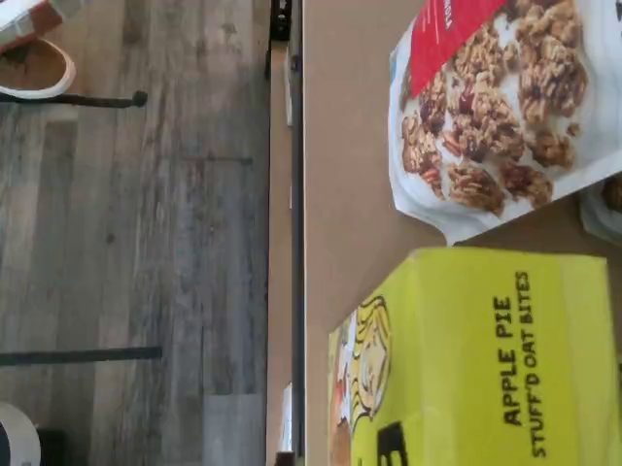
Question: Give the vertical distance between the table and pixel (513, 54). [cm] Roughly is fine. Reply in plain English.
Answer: It's 11 cm up.

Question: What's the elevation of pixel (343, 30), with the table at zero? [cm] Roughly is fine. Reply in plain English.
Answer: It's 0 cm up.

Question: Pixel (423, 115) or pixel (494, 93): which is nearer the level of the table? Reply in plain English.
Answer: It's pixel (423, 115).

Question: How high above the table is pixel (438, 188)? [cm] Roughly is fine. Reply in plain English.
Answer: Its height is 4 cm.

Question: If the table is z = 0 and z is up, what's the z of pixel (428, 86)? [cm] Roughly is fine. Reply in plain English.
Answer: Its height is 6 cm.

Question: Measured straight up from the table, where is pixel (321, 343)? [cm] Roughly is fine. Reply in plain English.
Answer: It's 0 cm up.

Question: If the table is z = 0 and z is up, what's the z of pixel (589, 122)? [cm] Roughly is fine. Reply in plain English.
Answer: It's 12 cm up.

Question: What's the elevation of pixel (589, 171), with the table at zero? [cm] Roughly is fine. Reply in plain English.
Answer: Its height is 11 cm.

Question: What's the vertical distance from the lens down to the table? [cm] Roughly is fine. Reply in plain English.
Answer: The camera is at 28 cm.

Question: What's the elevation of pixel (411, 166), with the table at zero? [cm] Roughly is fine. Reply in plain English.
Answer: Its height is 3 cm.

